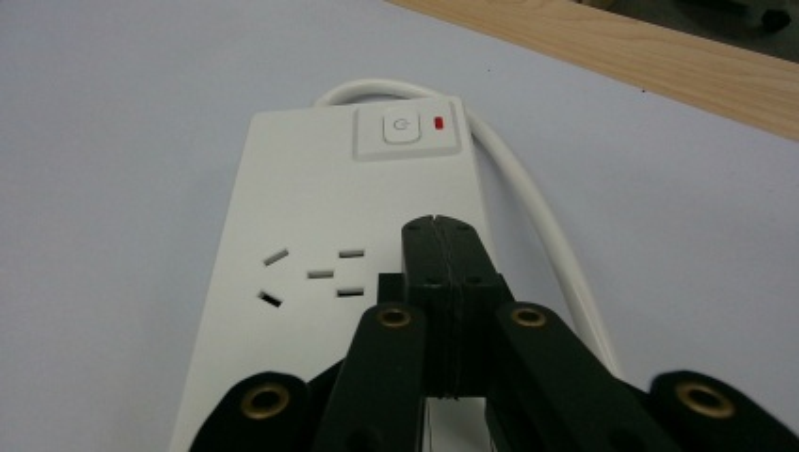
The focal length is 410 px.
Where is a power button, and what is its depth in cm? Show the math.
Position in the image: (400, 117)
Edges: (383, 125), (419, 125)
Size in the image = 419 − 383 = 36 px
Actual size ≈ 1.3 cm
Depth = focal length × actual size ÷ size in the image = 410 × 1.3 ÷ 36 = 14.8 cm
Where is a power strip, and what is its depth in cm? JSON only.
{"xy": [353, 168], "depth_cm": 14.4}
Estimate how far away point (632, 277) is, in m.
0.140
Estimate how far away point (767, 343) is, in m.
0.125
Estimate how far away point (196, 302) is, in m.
0.147
